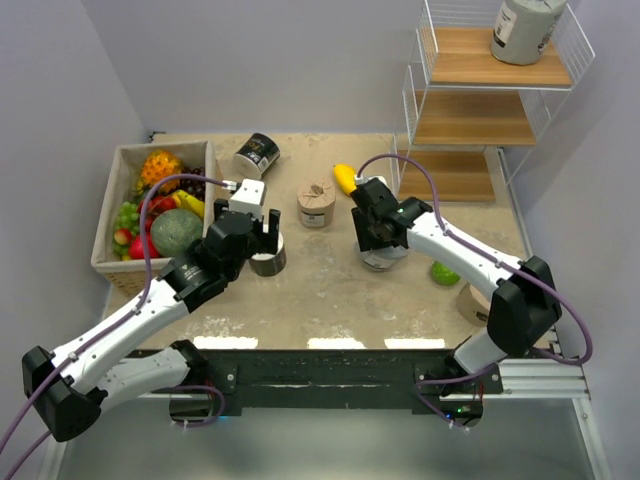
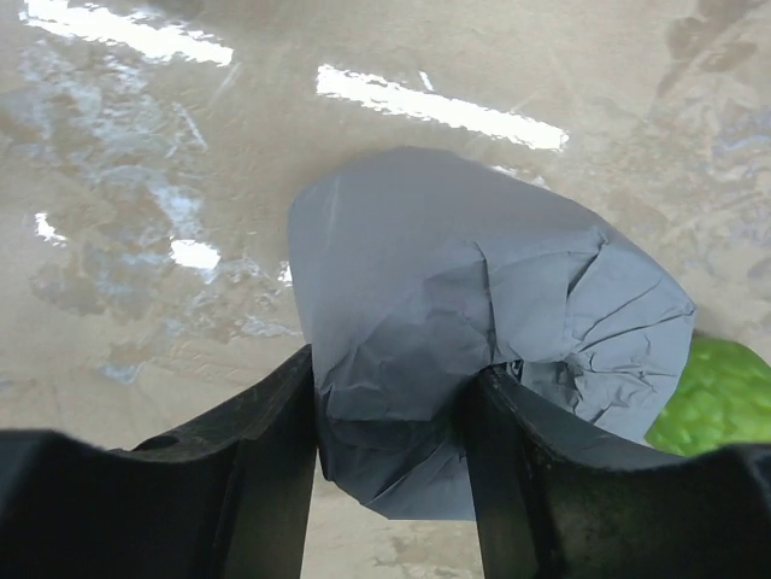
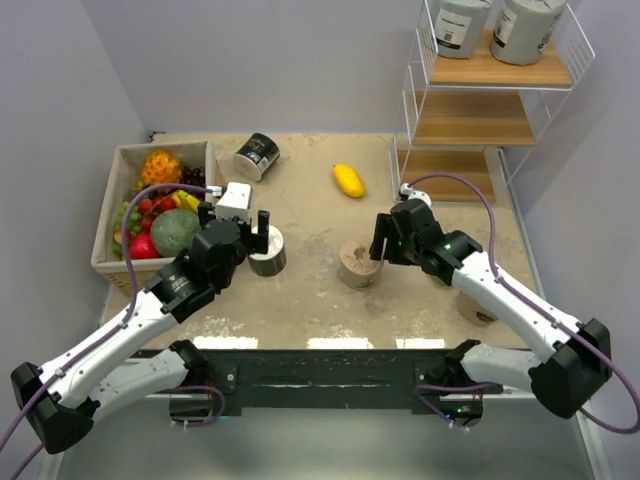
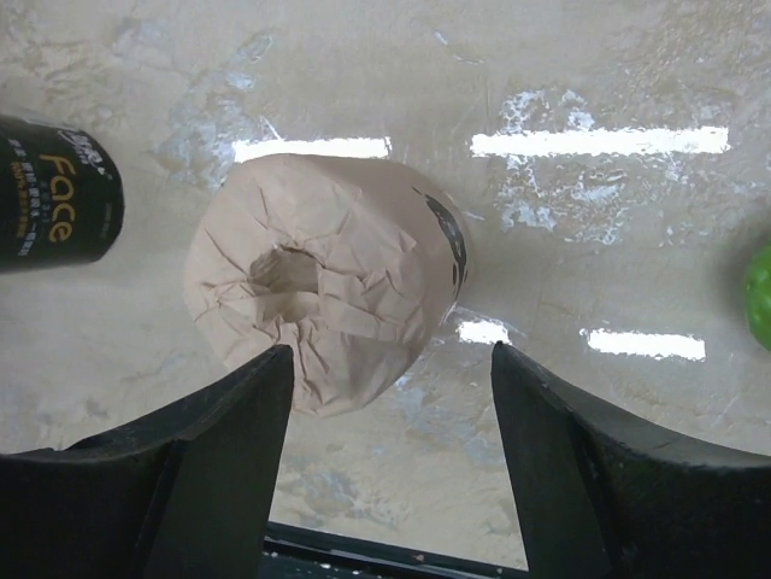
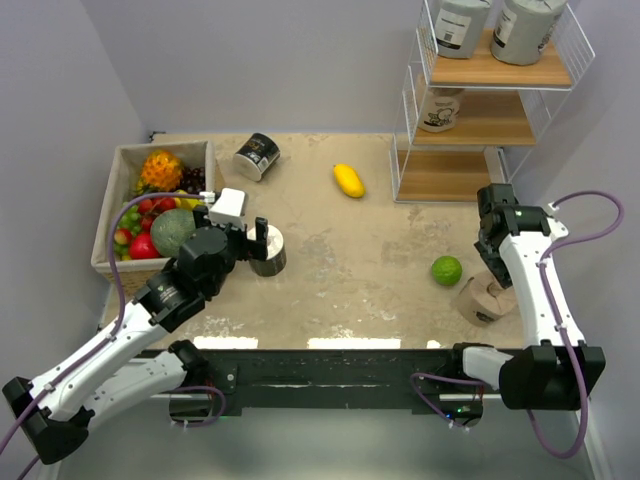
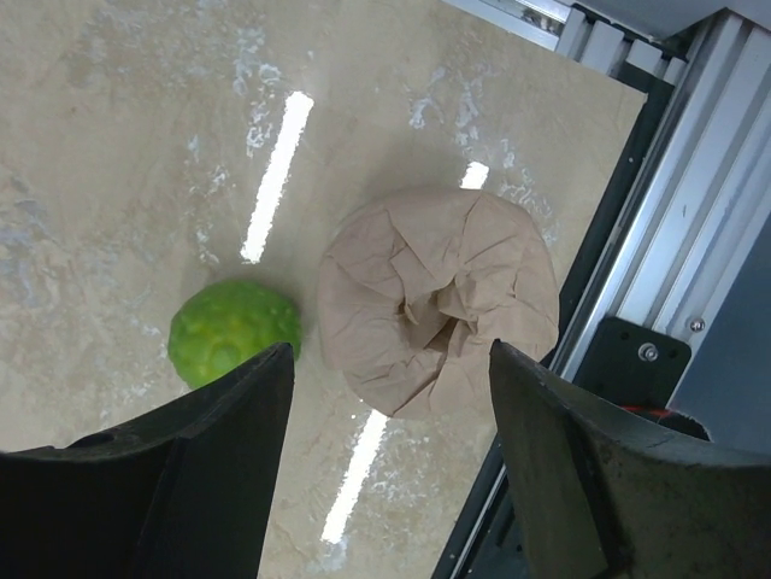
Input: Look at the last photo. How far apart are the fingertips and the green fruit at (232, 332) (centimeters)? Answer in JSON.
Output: {"result_cm": 13.0}
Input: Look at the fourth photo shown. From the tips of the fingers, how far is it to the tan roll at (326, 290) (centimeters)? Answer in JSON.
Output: {"result_cm": 4.1}
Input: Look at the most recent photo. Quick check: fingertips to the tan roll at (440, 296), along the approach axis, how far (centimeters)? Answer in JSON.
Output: {"result_cm": 5.1}
